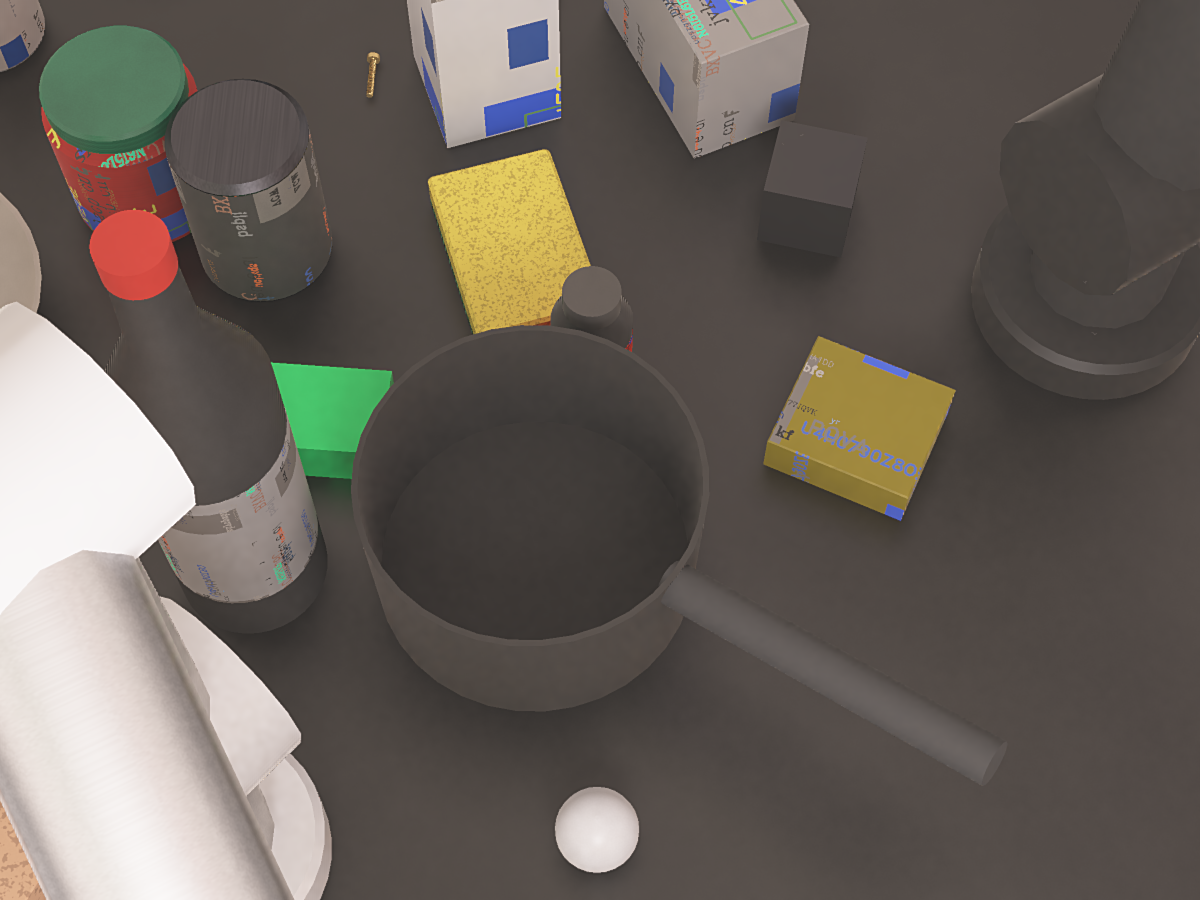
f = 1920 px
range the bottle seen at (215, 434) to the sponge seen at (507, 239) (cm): 29.6
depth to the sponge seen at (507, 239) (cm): 105.6
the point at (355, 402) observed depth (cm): 100.0
